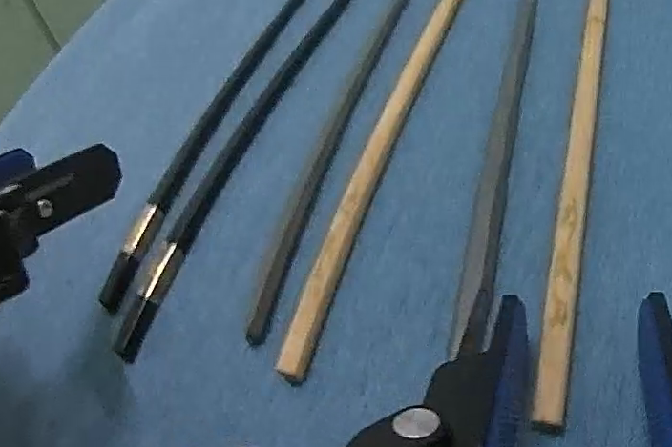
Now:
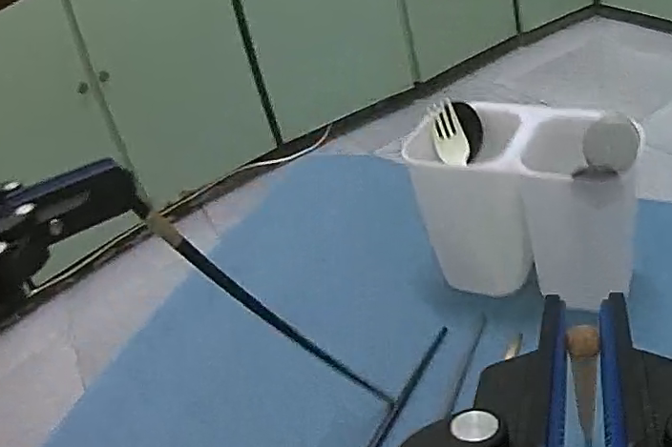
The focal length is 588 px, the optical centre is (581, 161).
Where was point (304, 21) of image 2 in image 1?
out of view
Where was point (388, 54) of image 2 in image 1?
out of view
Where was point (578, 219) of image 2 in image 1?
out of view
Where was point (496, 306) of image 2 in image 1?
out of view
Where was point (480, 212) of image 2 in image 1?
out of view
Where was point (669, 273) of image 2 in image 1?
out of view
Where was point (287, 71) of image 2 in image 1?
out of view
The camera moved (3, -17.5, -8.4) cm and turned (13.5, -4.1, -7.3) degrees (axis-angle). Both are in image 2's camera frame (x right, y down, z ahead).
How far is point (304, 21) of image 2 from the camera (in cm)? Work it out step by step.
Match in image 1: out of view, so can't triangulate
Depth ≈ 144.7 cm
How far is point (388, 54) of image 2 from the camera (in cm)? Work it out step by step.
Match in image 1: out of view, so can't triangulate
Depth ≈ 168.6 cm
